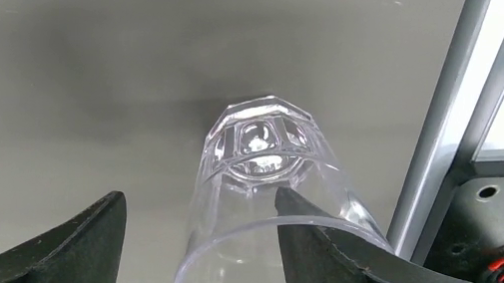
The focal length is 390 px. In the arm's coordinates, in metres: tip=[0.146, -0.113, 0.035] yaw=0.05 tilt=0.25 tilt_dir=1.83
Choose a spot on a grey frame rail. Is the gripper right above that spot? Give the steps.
Grey frame rail: pixel (460, 104)
Spot straight below the gripper: (204, 163)
Error right in the picture: about 0.103 m
Error up in the picture: about 0.028 m
Picture right, in the arm's axes = (cos(yaw), sin(yaw)) = (cos(0.05), sin(0.05)) = (0.999, 0.050)
Picture up, in the arm's axes = (-sin(yaw), cos(yaw)) = (-0.050, 0.999)
Move = error right * picture right + error up * picture up = 0.103 * (0.999, 0.050) + 0.028 * (-0.050, 0.999) = (0.101, 0.033) m
Target = tip + move = (0.146, -0.113) + (0.101, 0.033) = (0.247, -0.080) m
Distance to move = sqrt(0.101^2 + 0.033^2) = 0.106 m
Lined up (within 0.02 m)? 0.106 >= 0.02, so no
